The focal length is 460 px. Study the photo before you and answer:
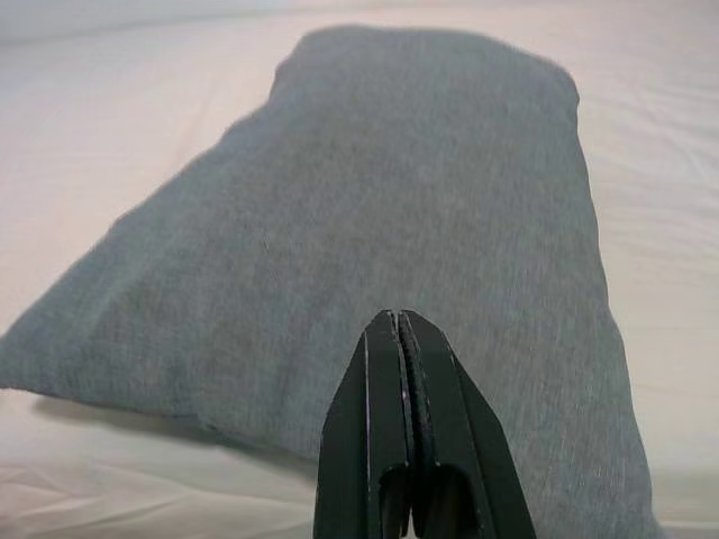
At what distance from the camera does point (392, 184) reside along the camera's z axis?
0.22 m

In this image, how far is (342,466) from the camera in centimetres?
6.7

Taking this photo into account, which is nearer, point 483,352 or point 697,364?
point 483,352

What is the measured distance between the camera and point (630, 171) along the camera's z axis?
1.350ft

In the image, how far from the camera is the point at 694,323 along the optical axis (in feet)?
0.94

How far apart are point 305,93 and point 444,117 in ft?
0.28

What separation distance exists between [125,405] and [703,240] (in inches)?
15.57

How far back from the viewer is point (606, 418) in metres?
0.17

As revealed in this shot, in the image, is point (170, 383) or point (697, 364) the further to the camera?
point (697, 364)

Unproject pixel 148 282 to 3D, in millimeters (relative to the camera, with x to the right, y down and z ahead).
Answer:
(-88, 8, 194)

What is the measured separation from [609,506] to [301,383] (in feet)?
0.38

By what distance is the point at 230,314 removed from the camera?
0.603 feet

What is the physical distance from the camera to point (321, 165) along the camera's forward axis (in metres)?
0.23

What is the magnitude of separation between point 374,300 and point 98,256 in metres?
0.13

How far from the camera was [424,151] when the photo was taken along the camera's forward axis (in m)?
0.24

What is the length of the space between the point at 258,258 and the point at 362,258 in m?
0.04

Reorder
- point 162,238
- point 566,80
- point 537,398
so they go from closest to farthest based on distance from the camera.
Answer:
1. point 537,398
2. point 162,238
3. point 566,80

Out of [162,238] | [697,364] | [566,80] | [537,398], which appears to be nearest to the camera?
[537,398]

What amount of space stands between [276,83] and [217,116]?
0.21 metres

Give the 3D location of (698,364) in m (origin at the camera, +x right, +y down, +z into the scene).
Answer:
(0.200, 0.058, 0.267)

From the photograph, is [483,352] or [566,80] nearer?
[483,352]

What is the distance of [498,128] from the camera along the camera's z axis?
26.5cm

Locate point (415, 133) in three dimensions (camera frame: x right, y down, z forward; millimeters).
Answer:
(32, -72, 252)
